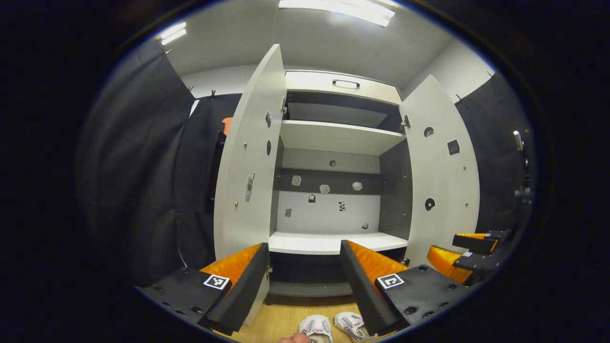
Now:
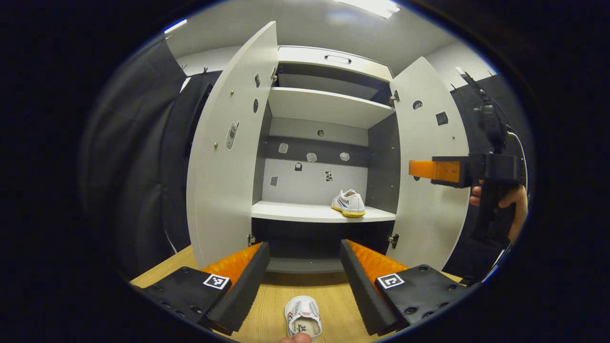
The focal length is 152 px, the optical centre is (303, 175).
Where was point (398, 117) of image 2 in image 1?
[409, 145]
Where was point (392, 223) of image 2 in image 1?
[404, 249]
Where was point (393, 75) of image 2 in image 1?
[402, 97]
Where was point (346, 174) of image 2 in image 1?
[359, 203]
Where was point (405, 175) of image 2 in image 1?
[417, 204]
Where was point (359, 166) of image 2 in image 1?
[371, 194]
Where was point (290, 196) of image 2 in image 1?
[305, 226]
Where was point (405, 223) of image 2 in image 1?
[416, 248]
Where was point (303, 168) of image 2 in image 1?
[317, 199]
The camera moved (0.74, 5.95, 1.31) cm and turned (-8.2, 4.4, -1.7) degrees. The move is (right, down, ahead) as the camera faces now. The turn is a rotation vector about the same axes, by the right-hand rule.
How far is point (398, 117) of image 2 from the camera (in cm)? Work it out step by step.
Same point in image 1: (409, 145)
Lens distortion: too large to triangulate
Depth ≈ 43.9 cm
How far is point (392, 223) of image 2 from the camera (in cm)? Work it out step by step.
Same point in image 1: (404, 249)
Lens distortion: too large to triangulate
Depth ≈ 43.9 cm
